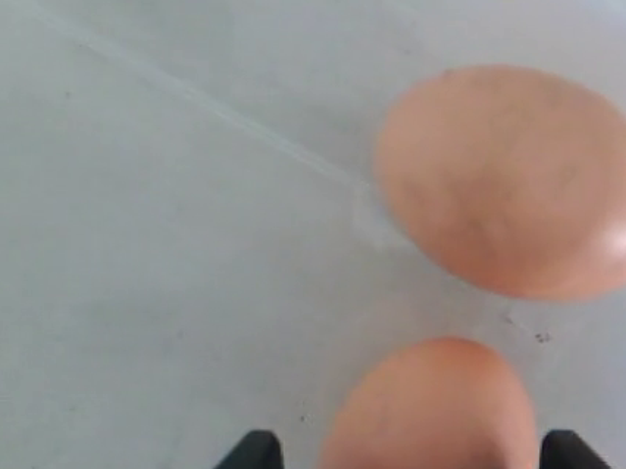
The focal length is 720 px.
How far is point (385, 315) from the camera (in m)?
0.16
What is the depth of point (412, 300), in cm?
16.0
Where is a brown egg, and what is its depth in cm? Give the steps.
Position in the image: (516, 177)
Edges: (485, 286), (564, 79)
Apparent size = √((564 − 485)² + (286 − 79)²) = 222 px
Physical size ≈ 3.8 cm
Depth = focal length × physical size / apparent size = 720 × 3.8 / 222 = 12.3 cm
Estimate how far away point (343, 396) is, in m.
0.16
